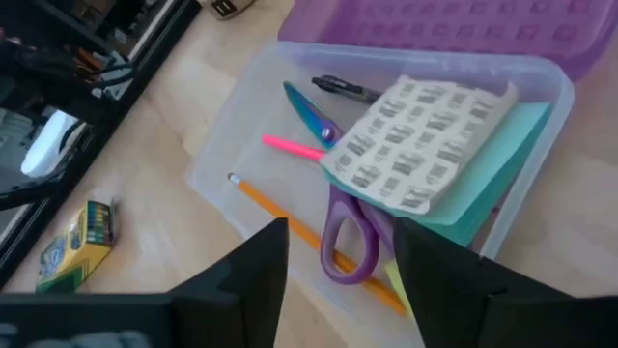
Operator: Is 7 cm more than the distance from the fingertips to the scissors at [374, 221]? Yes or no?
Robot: Yes
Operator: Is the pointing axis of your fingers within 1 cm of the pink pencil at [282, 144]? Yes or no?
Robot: No
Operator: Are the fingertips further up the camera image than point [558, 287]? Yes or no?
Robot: Yes
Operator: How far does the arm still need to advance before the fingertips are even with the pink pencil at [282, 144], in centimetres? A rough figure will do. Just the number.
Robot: 13
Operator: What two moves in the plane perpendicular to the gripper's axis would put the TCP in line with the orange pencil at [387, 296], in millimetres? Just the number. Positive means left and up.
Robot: (-27, -52)
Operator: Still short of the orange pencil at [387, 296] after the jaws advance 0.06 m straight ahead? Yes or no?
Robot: No
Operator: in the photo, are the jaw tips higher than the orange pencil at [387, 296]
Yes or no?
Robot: Yes
